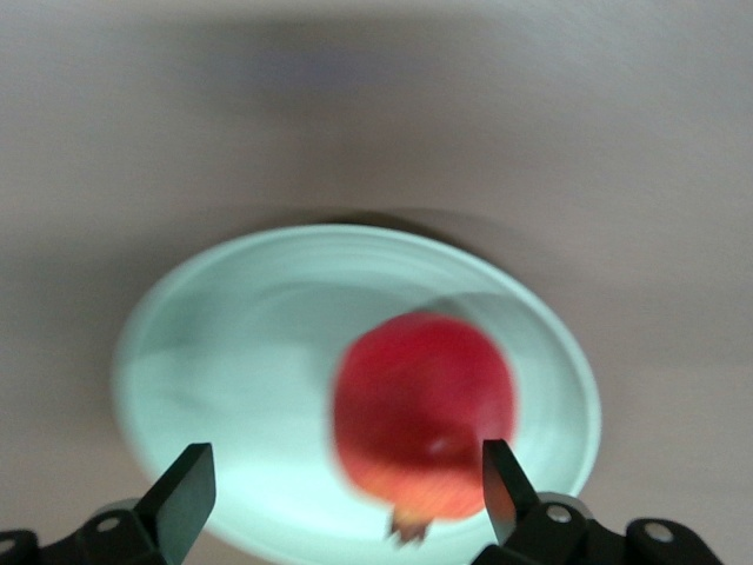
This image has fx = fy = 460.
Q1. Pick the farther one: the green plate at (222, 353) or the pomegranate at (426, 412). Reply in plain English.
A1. Of the pair the green plate at (222, 353) and the pomegranate at (426, 412), the one farther out is the green plate.

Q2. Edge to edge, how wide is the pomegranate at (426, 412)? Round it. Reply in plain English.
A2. In reality, the pomegranate at (426, 412) is 6 cm wide.

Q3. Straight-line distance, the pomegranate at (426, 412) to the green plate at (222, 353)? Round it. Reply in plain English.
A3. The estimated distance from the green plate at (222, 353) to the pomegranate at (426, 412) is 12 cm.

